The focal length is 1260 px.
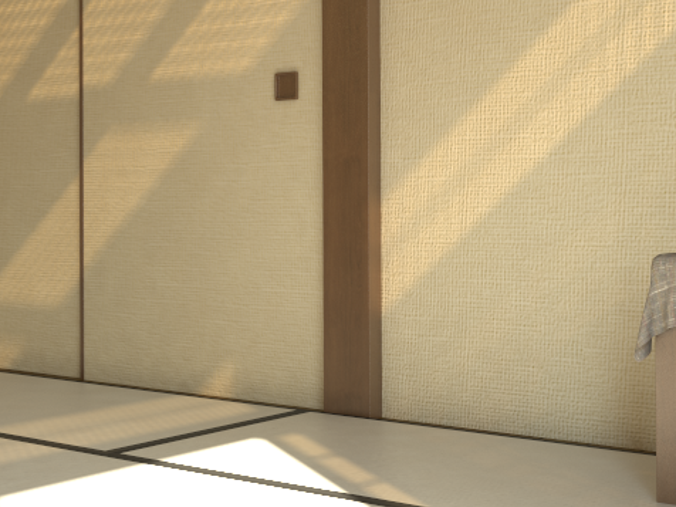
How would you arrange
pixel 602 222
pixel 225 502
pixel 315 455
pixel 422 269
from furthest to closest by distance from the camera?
pixel 422 269, pixel 602 222, pixel 315 455, pixel 225 502

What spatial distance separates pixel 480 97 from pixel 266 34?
0.92 m

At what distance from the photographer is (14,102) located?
5411mm

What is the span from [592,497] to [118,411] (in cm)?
181

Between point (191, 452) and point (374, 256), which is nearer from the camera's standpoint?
point (191, 452)

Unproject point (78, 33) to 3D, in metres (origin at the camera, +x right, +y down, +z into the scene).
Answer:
(-1.08, -0.92, 5.17)

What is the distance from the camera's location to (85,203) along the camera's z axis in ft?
16.9

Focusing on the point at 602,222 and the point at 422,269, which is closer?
the point at 602,222

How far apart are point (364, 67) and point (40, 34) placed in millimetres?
1761

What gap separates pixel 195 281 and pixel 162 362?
1.21ft

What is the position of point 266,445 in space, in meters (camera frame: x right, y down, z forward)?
(-0.22, 0.57, 3.77)

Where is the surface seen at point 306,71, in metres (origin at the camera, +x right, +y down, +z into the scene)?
(-0.11, -0.65, 4.47)

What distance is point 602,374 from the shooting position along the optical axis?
12.8ft

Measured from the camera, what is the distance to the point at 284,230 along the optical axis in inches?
179

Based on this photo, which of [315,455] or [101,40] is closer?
[315,455]

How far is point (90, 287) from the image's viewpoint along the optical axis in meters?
5.14

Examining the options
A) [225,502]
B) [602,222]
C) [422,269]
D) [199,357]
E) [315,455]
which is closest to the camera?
[225,502]

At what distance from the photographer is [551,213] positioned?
13.0 ft

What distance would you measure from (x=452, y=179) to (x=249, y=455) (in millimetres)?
1160

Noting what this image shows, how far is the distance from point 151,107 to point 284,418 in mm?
1425

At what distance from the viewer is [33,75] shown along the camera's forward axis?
5337 mm

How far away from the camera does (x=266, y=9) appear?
4.57 metres

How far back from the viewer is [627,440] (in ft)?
12.6
